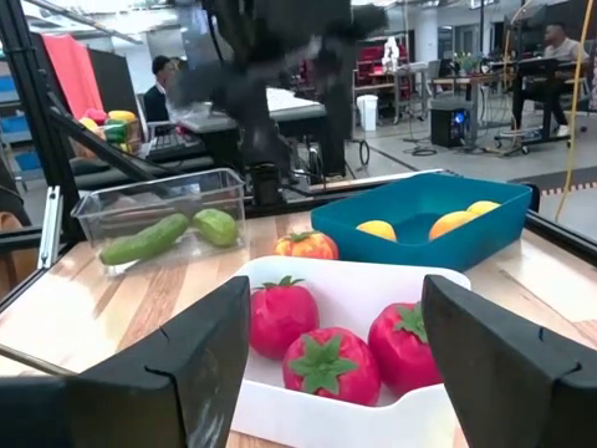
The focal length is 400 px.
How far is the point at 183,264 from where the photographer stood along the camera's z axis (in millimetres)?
600

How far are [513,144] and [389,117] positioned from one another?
1.383 m

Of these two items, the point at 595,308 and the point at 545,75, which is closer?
the point at 595,308

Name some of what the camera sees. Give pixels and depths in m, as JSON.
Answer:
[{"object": "white tray", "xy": [307, 264], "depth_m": 0.366}]

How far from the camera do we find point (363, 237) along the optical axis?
44.8 cm

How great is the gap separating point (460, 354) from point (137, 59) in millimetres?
4055

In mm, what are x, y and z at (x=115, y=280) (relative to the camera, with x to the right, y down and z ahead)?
(-259, 80, 571)

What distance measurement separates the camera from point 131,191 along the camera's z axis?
2.160 ft

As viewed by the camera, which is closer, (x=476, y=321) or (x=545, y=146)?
(x=476, y=321)

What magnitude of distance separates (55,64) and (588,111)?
527.5 cm

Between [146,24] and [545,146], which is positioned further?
[545,146]

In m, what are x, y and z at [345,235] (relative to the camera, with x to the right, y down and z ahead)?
(0.054, 0.014, 0.475)

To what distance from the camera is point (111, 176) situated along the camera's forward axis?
0.793 meters

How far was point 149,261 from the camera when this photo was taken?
1.948 feet

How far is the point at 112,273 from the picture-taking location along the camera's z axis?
588 millimetres

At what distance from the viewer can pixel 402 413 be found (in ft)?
0.721

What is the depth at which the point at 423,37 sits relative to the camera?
4.535 m

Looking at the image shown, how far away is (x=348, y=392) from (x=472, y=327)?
200 millimetres
